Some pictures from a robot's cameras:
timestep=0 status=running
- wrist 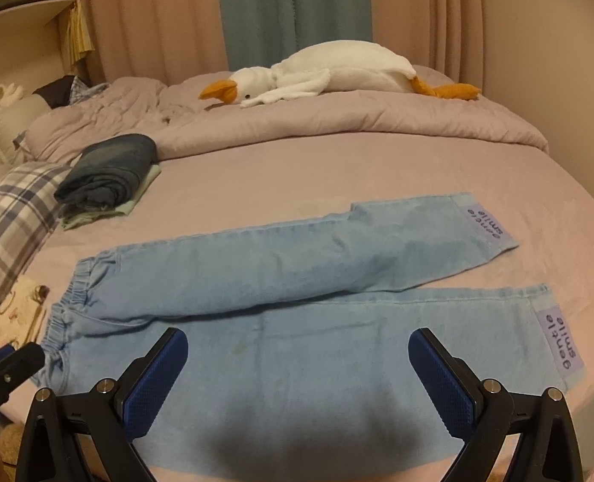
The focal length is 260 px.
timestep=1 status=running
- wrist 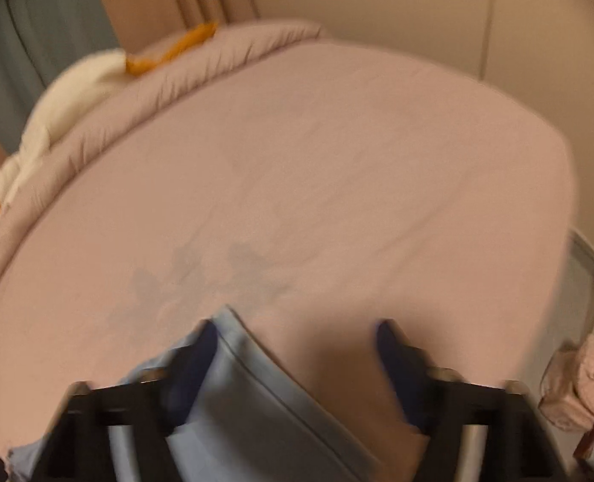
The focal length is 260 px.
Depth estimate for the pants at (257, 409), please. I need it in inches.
5.2

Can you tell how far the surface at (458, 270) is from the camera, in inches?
6.3

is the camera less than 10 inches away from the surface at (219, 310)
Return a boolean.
true

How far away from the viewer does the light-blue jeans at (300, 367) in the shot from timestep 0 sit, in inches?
8.8

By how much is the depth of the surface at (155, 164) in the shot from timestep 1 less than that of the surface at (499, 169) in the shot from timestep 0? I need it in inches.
5.6

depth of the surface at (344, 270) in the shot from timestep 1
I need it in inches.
6.9

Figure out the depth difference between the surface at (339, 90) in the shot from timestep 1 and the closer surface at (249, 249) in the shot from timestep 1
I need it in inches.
5.0

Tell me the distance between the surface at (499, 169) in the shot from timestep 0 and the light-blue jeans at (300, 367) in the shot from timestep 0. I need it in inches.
23.5

